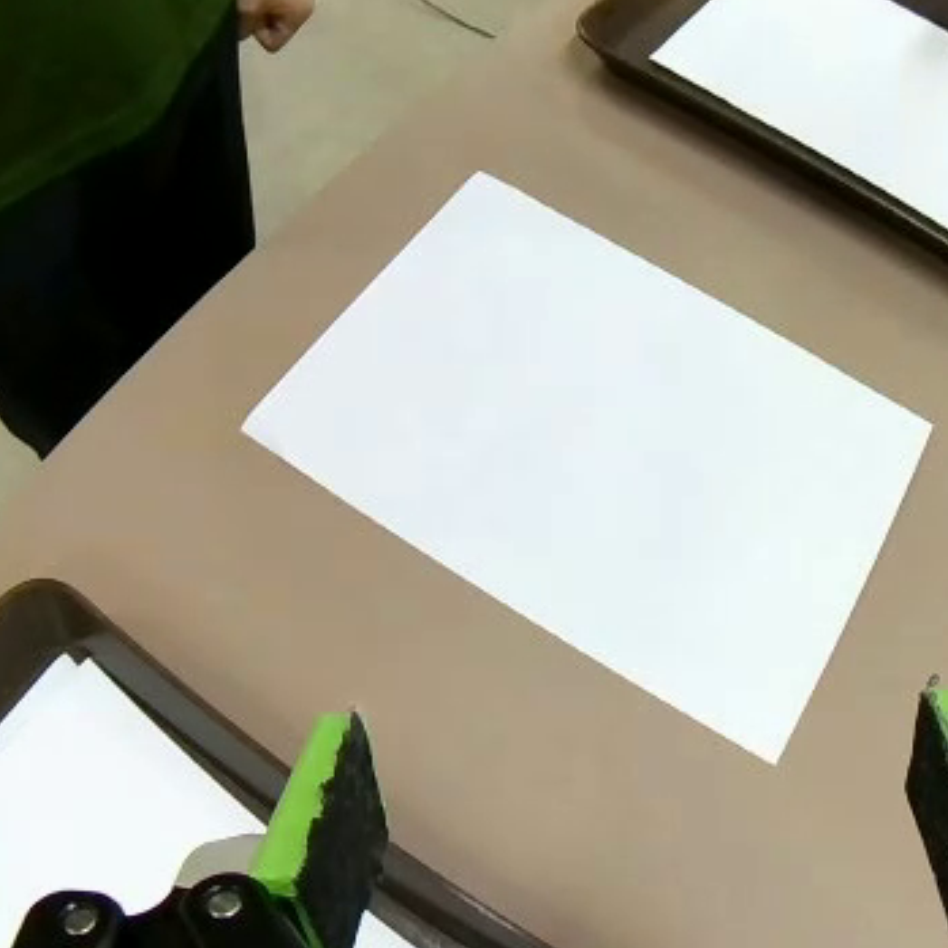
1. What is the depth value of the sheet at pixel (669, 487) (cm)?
47.7 centimetres
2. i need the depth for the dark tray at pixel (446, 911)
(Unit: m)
0.352 metres
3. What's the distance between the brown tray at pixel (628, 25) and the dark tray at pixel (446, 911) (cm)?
54.5 centimetres
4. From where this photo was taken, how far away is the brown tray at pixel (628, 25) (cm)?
63.1 centimetres
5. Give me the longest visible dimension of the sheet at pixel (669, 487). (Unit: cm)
29.3 centimetres
